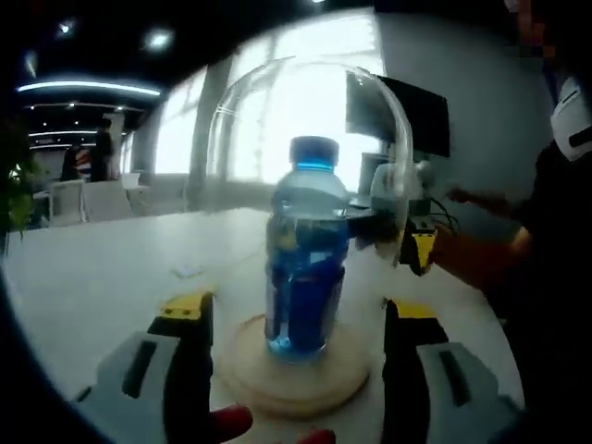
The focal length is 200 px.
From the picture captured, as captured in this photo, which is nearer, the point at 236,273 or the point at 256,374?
the point at 256,374

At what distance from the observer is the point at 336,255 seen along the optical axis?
0.440ft

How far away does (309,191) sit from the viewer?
4.98 inches

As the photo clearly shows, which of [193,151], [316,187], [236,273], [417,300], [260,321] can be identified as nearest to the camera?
[316,187]

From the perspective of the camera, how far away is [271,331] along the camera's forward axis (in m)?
0.155

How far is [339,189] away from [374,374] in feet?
0.657

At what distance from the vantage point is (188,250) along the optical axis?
45.8cm

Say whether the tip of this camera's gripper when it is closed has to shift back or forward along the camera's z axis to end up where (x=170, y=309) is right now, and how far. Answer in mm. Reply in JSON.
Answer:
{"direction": "back", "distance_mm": 46}

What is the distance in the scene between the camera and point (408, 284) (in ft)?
1.202

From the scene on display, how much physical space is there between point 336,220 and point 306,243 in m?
0.026

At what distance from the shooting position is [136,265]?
0.307 m

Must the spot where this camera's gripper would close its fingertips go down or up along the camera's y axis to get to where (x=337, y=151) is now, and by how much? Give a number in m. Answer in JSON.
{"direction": "up", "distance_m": 0.099}

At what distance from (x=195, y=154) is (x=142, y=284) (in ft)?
8.420

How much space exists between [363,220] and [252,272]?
0.839 ft

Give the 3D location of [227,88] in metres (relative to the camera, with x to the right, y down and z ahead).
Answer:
(-0.933, -1.599, 1.962)

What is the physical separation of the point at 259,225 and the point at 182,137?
8.774 ft

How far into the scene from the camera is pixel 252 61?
5.714 ft

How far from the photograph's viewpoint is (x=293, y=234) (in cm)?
12.8

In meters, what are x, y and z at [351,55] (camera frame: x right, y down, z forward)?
(0.436, -1.370, 1.228)

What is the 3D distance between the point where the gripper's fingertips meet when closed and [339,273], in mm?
36

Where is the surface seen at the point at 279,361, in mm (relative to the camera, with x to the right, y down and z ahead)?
(-22, 150, 160)

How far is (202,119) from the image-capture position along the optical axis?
7.313 feet

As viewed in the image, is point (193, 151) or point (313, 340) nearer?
point (313, 340)

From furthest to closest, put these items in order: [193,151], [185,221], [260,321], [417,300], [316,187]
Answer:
[193,151], [185,221], [417,300], [260,321], [316,187]

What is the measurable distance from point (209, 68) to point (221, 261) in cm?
313.7

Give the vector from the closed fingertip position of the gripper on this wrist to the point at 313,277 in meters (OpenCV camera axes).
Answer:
(0.011, -0.008, 0.007)

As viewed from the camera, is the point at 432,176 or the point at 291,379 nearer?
the point at 291,379
